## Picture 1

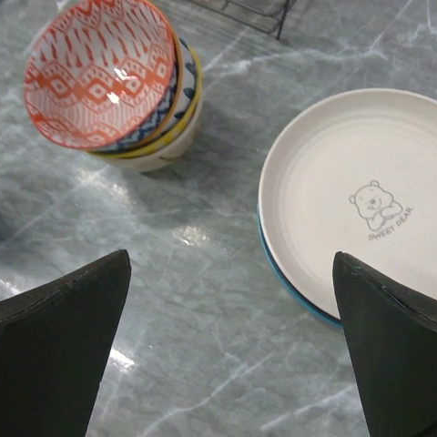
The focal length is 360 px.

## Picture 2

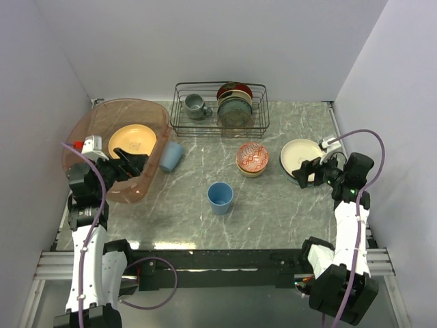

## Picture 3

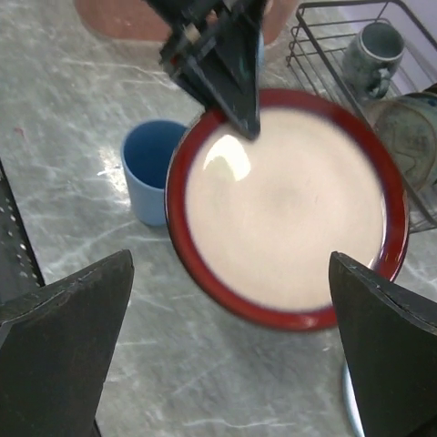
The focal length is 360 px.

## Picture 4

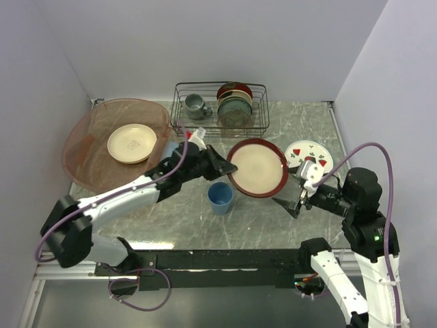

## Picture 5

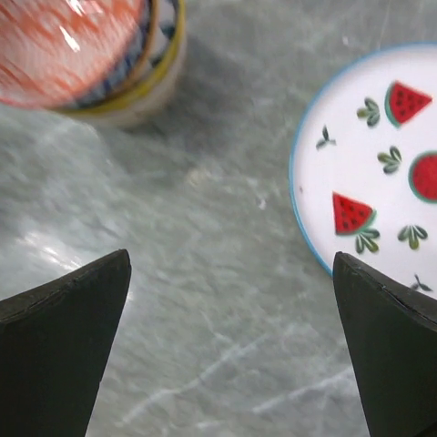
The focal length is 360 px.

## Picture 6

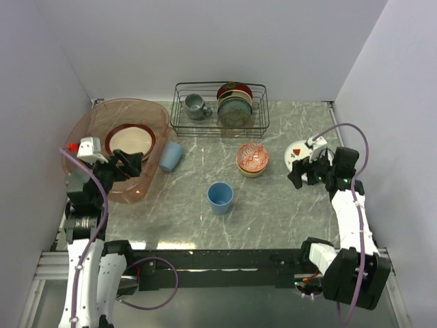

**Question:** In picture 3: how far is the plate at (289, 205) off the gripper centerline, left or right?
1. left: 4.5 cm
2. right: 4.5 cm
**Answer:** 2

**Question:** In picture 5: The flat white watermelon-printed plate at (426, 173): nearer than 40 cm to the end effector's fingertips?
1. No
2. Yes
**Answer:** 2

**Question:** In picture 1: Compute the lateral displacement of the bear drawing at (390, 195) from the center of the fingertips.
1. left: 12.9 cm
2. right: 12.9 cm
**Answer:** 2

